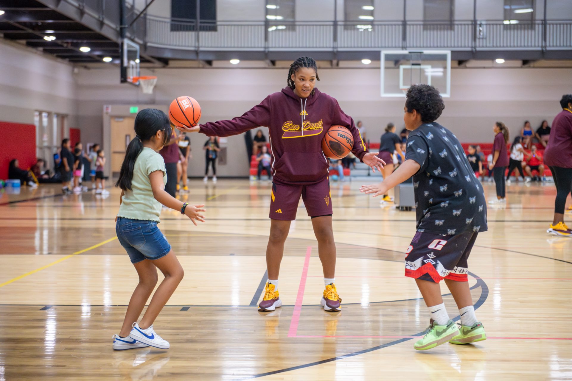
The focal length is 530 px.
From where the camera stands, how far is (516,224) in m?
8.14

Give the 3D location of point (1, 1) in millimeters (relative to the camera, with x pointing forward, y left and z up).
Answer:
(11859, 6399, 4265)

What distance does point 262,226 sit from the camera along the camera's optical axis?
8.00 meters

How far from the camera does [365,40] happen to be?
2042 centimetres

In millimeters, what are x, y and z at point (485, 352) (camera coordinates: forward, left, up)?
(2859, -1085, -883)

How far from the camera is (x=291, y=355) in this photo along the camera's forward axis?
2.80m

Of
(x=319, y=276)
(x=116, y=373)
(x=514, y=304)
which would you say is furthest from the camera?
(x=319, y=276)

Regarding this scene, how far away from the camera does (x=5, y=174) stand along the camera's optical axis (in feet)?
54.5

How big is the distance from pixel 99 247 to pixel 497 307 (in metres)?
4.43

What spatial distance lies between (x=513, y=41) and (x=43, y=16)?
1632cm

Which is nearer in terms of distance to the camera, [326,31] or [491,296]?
[491,296]

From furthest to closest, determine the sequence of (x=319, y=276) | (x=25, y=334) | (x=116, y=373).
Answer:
(x=319, y=276)
(x=25, y=334)
(x=116, y=373)

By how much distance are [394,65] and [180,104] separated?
53.8ft

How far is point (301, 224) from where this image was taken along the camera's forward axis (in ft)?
27.2

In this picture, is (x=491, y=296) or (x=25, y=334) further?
(x=491, y=296)

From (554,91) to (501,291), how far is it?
20254 mm

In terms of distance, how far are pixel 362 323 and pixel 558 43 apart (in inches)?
781

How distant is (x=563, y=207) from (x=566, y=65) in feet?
57.1

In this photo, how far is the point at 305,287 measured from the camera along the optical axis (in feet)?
14.3

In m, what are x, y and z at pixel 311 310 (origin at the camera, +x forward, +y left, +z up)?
(3.67, -0.18, -0.84)

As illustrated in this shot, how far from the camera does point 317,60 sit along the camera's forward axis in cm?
2003

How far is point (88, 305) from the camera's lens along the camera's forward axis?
3795 millimetres
